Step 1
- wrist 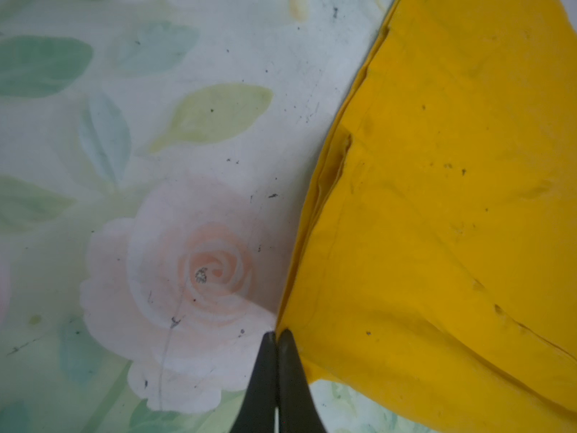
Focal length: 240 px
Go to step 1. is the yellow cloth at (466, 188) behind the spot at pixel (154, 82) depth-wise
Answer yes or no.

yes

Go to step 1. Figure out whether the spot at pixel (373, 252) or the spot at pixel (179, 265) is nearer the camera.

Between the spot at pixel (373, 252) and the spot at pixel (179, 265), the nearer to the camera turns out to be the spot at pixel (179, 265).

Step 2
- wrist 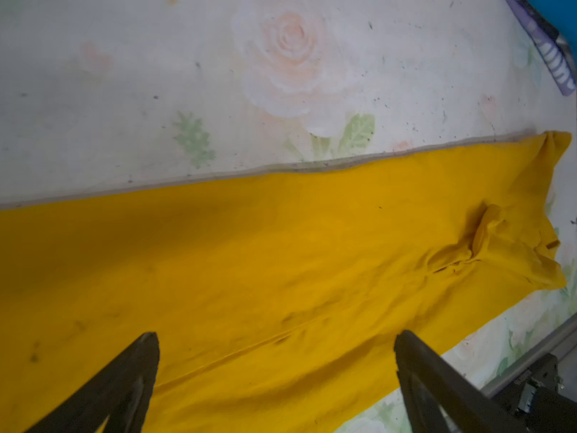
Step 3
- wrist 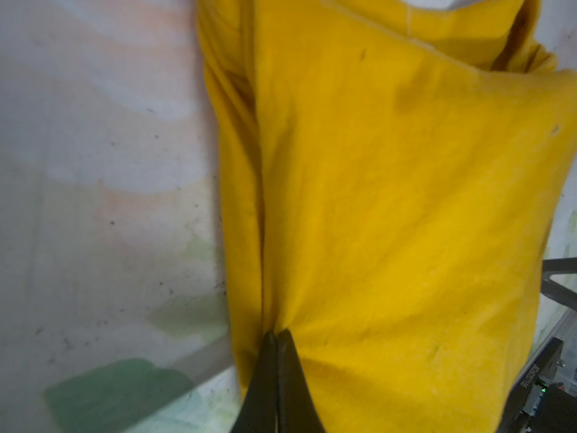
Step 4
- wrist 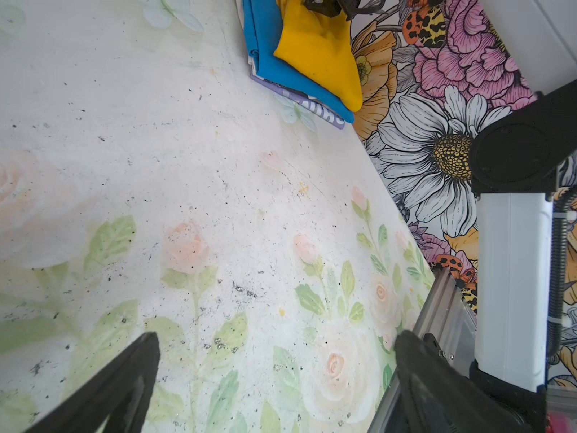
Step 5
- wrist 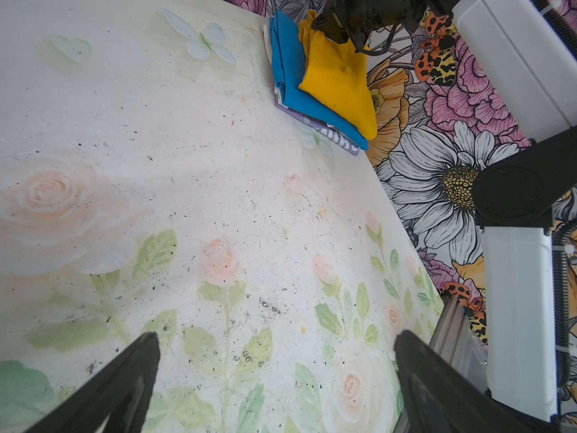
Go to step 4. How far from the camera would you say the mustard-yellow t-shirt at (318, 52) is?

The mustard-yellow t-shirt at (318, 52) lies at roughly 38.0 cm from the camera.

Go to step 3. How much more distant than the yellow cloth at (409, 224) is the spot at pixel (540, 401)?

The range offset of the spot at pixel (540, 401) beyond the yellow cloth at (409, 224) is 23.3 cm.

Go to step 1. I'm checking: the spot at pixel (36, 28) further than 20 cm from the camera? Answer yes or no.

no

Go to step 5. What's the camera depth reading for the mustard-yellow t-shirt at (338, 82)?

The depth at the mustard-yellow t-shirt at (338, 82) is 41.5 cm.

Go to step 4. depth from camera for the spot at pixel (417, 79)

The z-distance from the camera to the spot at pixel (417, 79) is 52.4 cm.

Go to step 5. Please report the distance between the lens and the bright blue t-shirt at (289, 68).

From the lens, the bright blue t-shirt at (289, 68) is about 41.8 cm away.

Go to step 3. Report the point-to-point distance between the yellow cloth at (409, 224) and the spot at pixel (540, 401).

A string stretched from the yellow cloth at (409, 224) to the spot at pixel (540, 401) would measure 41.8 cm.

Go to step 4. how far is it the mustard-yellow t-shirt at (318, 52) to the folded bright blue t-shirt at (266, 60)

The distance separating the mustard-yellow t-shirt at (318, 52) and the folded bright blue t-shirt at (266, 60) is roughly 8.4 cm.

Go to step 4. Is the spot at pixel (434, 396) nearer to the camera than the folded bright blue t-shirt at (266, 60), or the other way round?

From the camera's viewpoint, the closer of the folded bright blue t-shirt at (266, 60) and the spot at pixel (434, 396) is the spot at pixel (434, 396).

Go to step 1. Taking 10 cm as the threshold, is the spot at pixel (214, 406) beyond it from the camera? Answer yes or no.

yes

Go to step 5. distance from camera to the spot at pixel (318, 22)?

The range from the camera to the spot at pixel (318, 22) is 43.5 cm.

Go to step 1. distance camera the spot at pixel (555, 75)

Relative to the camera, the spot at pixel (555, 75) sits at a depth of 20.3 cm.

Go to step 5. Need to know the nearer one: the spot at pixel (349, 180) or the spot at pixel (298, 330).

In the depth comparison of the spot at pixel (349, 180) and the spot at pixel (298, 330), the closer one is the spot at pixel (298, 330).

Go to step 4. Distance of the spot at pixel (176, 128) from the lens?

The distance between the lens and the spot at pixel (176, 128) is 27.8 cm.

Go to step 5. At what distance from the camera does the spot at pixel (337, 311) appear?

Judging by eye, the spot at pixel (337, 311) is 34.4 cm from the camera.

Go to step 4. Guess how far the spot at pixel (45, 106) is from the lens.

The camera sees the spot at pixel (45, 106) at a depth of 20.4 cm.

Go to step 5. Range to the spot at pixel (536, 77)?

In camera coordinates, the spot at pixel (536, 77) has a depth of 25.8 cm.

